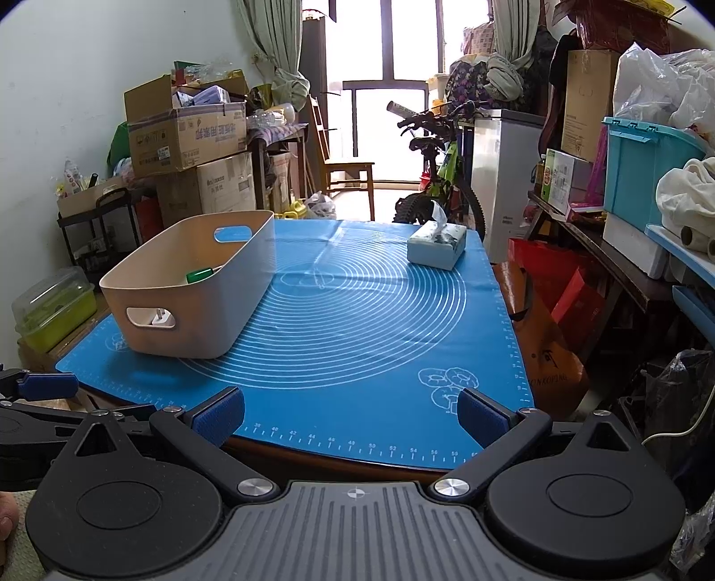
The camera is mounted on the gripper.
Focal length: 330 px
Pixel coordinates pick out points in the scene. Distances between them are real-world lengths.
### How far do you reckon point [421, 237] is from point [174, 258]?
roughly 46.2 cm

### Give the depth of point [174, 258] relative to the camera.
Around 54.2 cm.

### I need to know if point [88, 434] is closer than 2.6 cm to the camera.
No.

